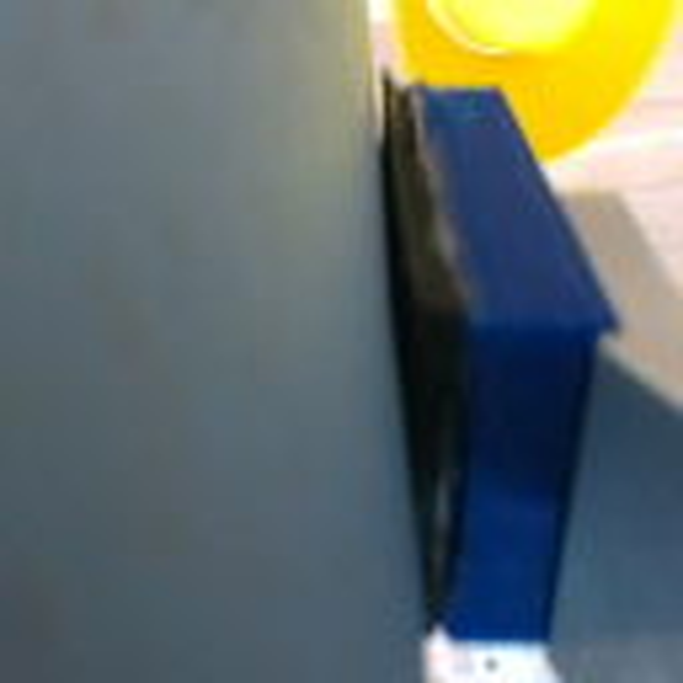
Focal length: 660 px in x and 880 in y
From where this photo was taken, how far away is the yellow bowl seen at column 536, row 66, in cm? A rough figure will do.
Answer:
Its depth is about 31cm.
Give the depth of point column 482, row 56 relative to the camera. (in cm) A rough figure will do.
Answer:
It's 31cm away.
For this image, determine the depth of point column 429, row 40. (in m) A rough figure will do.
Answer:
0.29m or so.
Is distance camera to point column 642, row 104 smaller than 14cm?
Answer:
no
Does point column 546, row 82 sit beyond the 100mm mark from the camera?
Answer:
yes
